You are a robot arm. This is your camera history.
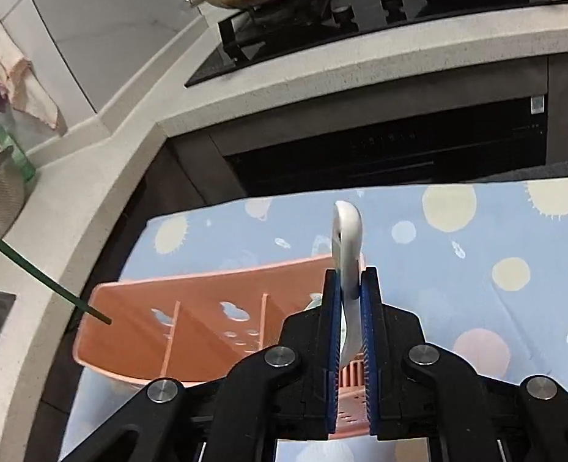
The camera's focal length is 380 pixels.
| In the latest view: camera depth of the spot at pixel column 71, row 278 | 46 cm |
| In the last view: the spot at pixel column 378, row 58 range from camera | 49 cm |
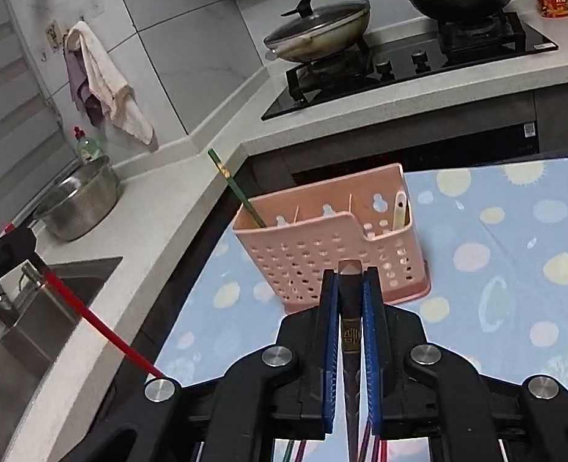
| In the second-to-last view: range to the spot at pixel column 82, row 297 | 47 cm |
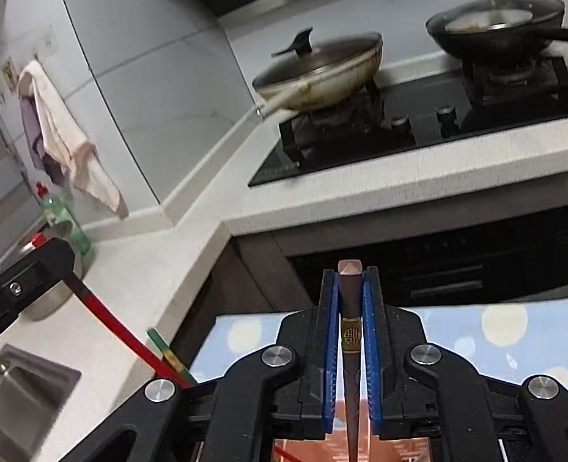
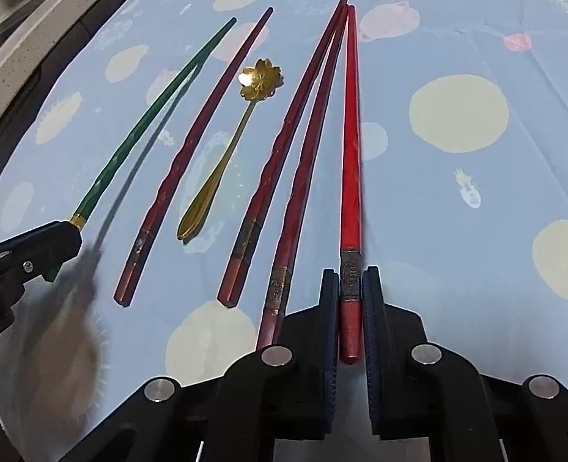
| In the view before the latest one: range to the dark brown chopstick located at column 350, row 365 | 12 cm |
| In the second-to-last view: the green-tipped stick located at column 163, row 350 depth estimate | 26 cm |
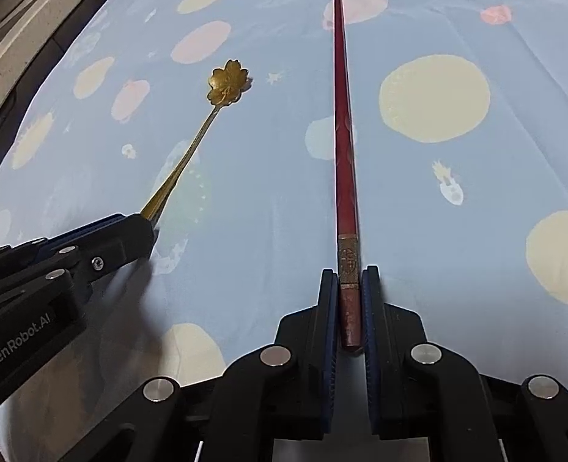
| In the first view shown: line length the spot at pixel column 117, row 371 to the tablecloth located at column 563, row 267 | 35 cm |
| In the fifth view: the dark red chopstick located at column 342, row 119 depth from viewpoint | 16 cm |
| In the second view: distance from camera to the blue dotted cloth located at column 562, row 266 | 33 cm |
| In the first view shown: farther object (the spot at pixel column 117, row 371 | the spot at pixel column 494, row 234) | The spot at pixel column 494, row 234 |
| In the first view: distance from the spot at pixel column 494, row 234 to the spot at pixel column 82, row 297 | 51 cm |
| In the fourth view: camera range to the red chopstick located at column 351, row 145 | 17 cm |
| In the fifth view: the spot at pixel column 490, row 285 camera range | 11 cm |
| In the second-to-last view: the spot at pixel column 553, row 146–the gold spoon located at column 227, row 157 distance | 17 cm |
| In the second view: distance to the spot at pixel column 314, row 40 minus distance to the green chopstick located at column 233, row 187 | 43 cm |
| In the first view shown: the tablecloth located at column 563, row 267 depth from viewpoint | 25 cm |
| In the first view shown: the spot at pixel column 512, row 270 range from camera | 28 cm |
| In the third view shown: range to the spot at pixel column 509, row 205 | 55 cm |
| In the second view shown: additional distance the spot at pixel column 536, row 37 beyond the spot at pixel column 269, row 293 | 15 cm |
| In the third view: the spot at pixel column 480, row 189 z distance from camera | 55 cm |
